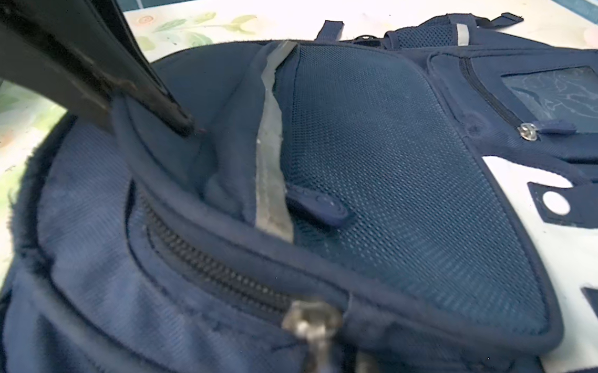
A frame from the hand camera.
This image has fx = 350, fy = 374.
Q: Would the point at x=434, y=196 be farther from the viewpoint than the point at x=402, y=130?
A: no
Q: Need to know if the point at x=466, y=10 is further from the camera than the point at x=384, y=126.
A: yes
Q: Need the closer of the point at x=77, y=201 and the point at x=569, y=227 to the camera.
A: the point at x=77, y=201
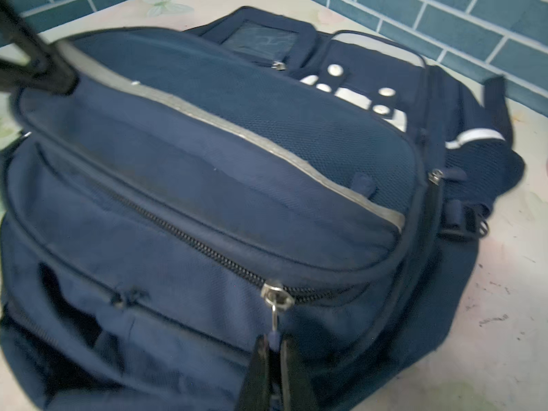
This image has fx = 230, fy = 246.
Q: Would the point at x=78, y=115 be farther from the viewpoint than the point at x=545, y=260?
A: no
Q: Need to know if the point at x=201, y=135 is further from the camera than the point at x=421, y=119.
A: no
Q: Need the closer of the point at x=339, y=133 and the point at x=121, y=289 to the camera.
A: the point at x=121, y=289
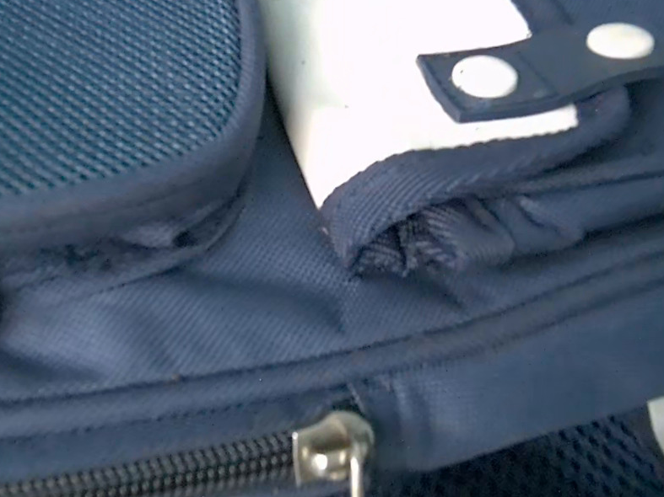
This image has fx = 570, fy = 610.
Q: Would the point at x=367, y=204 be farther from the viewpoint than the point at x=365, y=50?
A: no
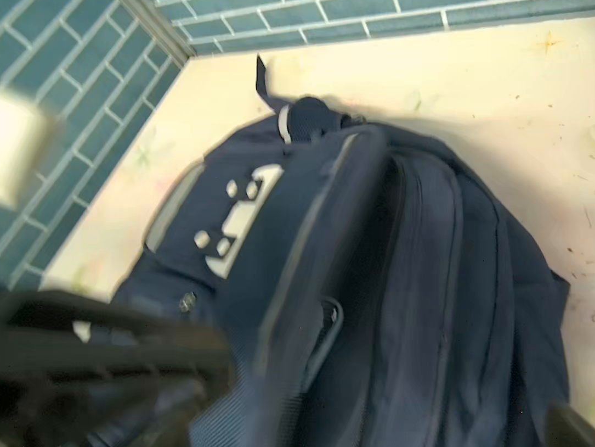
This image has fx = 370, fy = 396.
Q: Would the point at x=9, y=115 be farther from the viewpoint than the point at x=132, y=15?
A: no
